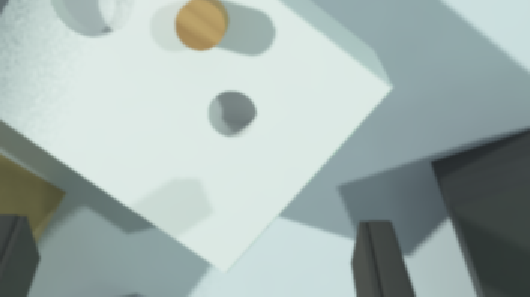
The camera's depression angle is 67 deg.
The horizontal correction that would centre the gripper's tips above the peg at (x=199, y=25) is 4 centimetres.
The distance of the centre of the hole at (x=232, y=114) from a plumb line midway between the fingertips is 1 centimetre.
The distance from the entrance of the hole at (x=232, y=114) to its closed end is 1 centimetre.
